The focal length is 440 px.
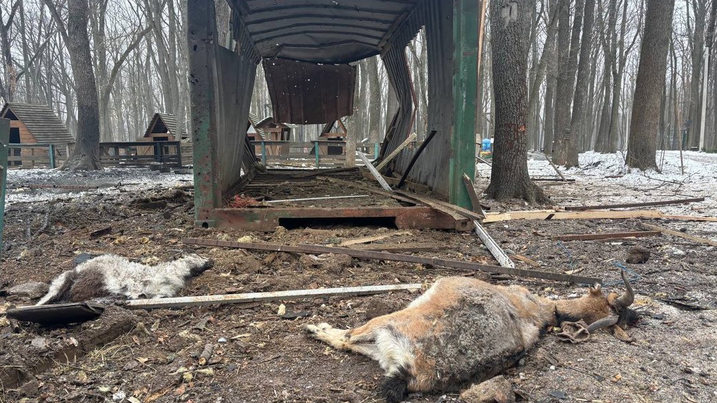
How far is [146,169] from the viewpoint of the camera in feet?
55.1

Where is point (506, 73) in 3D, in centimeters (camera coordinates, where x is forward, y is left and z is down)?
(787, -264, -228)

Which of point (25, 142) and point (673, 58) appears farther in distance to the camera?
point (673, 58)

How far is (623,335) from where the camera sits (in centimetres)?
256

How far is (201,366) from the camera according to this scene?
2316 mm

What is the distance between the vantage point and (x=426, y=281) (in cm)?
353

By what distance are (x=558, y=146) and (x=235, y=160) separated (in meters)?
14.0

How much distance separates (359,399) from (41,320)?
195cm

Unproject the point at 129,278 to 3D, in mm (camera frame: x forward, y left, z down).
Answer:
(3220, 1677, 568)

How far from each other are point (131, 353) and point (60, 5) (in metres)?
21.3

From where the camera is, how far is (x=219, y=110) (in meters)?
5.43

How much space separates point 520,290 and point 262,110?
156 feet

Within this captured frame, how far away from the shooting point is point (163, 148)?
60.6ft

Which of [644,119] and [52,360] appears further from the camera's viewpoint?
[644,119]

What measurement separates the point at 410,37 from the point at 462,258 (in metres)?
4.87

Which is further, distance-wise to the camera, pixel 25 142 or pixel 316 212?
pixel 25 142

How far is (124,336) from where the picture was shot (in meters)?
2.61

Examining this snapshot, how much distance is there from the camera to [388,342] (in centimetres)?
219

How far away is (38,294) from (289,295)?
1786 millimetres

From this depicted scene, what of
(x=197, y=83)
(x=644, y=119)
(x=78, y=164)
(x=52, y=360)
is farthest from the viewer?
(x=78, y=164)

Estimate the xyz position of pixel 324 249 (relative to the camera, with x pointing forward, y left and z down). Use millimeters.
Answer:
(4113, 315, 452)

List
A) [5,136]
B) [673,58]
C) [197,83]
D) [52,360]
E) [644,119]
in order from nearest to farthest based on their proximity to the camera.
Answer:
[5,136], [52,360], [197,83], [644,119], [673,58]

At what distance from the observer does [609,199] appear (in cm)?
823
